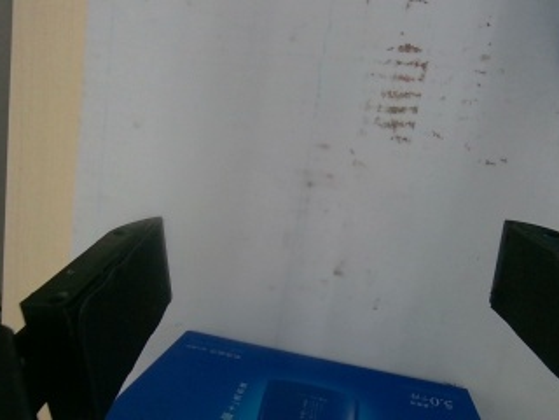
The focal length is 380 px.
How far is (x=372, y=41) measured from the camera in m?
0.282

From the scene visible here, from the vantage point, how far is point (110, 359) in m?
0.071

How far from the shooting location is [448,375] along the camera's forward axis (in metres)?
0.307

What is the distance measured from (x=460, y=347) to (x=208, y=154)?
0.852ft

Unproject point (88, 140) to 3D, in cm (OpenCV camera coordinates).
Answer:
(-16.8, -6.1, 33.7)

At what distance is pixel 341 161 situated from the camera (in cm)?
29.9

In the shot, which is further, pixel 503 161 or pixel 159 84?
pixel 159 84

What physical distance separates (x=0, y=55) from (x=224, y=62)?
1111 mm

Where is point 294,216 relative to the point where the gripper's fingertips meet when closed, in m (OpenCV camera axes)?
(-0.001, -0.003, 0.199)

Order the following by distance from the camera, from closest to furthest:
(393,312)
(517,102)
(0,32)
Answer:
(517,102) < (393,312) < (0,32)

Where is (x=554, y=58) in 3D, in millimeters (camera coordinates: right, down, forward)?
(196, -108, 261)

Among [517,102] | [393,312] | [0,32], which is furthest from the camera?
[0,32]

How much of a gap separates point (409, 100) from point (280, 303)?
19.4cm

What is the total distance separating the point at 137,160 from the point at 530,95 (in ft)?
1.029

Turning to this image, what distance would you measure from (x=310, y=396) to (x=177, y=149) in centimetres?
22.0

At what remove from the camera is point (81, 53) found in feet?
1.115

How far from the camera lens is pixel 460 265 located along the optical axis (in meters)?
0.293

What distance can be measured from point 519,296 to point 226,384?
9.43 inches

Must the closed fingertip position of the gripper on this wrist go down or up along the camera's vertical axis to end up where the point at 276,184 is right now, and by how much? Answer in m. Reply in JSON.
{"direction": "up", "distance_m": 0.028}

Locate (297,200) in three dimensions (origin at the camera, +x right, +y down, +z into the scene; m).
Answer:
(0.015, -0.008, 0.310)

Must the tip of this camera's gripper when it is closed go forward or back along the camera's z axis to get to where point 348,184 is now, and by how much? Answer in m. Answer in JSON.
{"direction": "forward", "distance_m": 0.187}

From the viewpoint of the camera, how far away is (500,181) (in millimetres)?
279

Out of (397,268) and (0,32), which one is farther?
(0,32)

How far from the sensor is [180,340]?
1.067 ft

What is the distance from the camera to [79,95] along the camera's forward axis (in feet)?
1.094

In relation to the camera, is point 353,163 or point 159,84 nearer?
point 353,163

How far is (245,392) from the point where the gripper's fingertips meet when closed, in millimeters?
198
